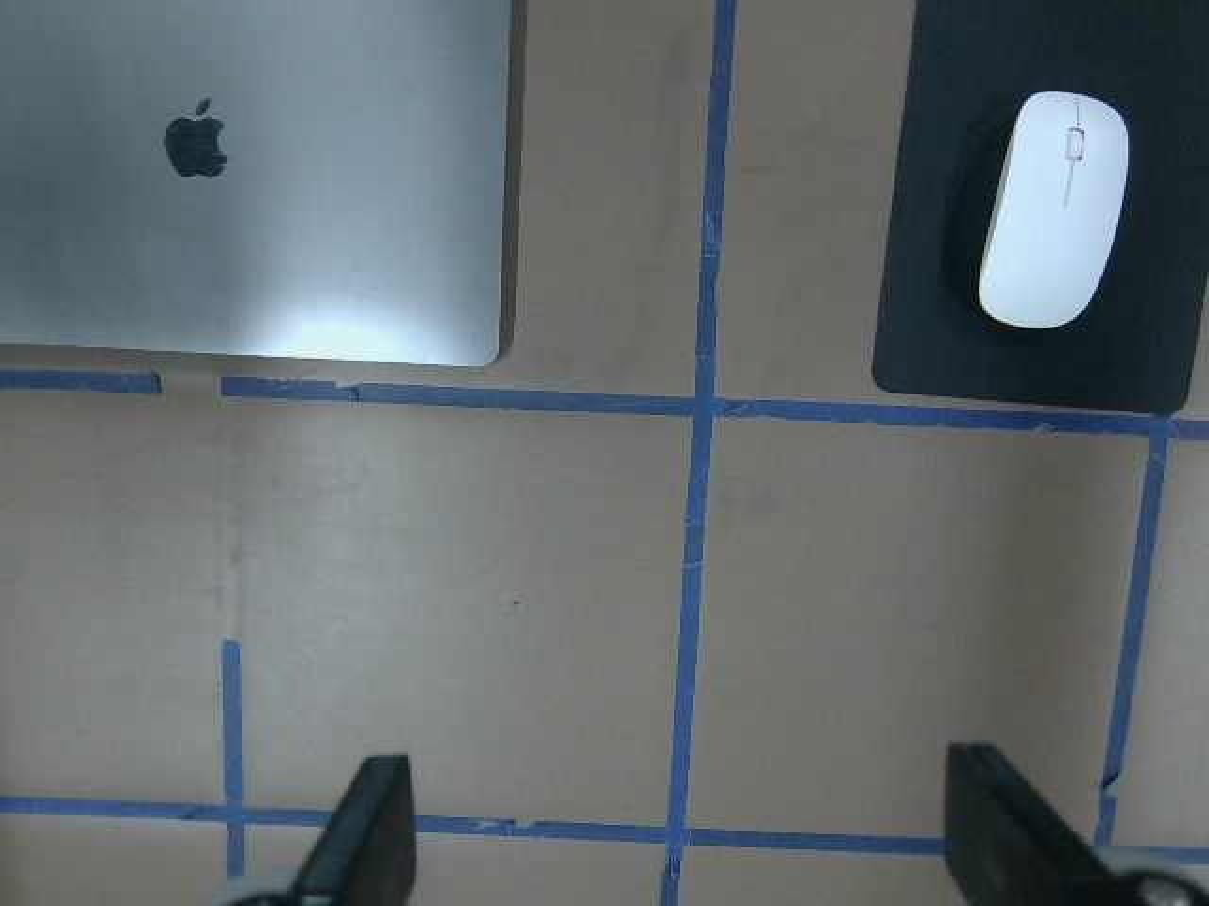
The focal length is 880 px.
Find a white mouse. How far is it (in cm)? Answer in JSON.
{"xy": [1060, 197], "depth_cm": 41.5}
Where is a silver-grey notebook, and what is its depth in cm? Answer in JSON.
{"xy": [246, 178], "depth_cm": 43.3}
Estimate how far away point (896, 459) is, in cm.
45.8
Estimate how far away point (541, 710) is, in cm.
48.1
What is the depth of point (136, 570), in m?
0.472
